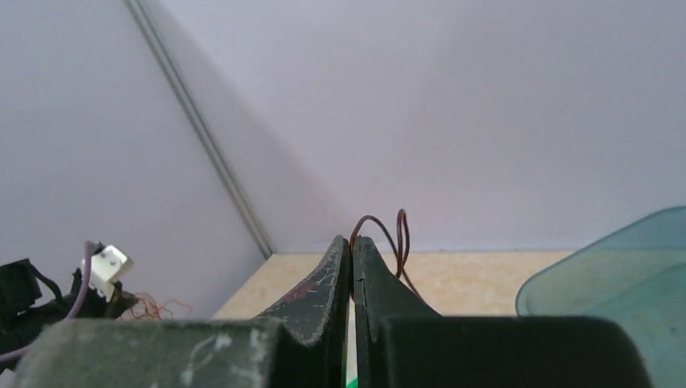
- the spot at 387,169 distance from the spot at 188,117 (mm): 553
- the spot at 387,169 depth from viewpoint (mm): 896
- the spot at 188,117 range from camera (mm): 1084
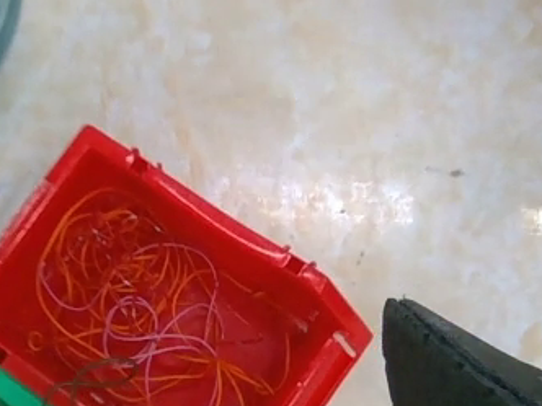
- the spot at 482,273 distance from the spot at 500,323 (mm): 30
- the spot at 475,132 depth from viewpoint (mm): 442
- the spot at 100,405 range from camera (mm): 324
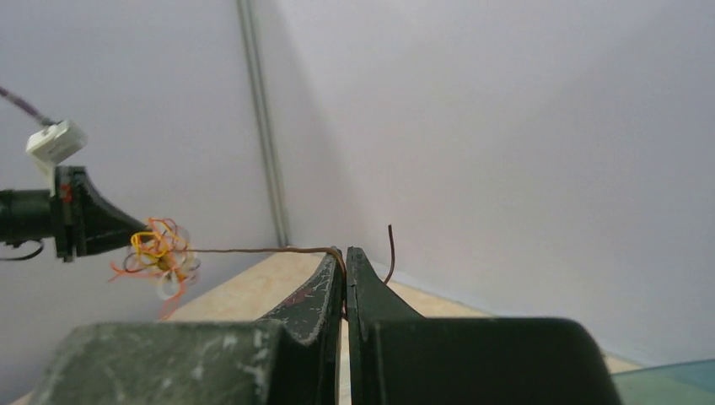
- the spot at 345,368 distance from the spot at 198,296 (mm): 845
- the spot at 126,113 depth from viewpoint (mm): 717
- the spot at 503,289 range from camera (mm): 720
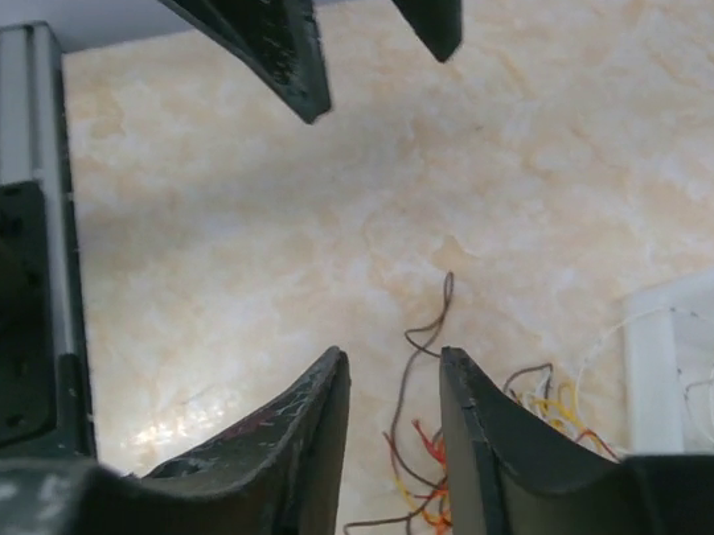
- the spot at 229,377 distance from the spot at 29,456 (mm): 113
- the spot at 573,242 depth from viewpoint (mm): 398
- the spot at 202,123 range from camera (mm): 484
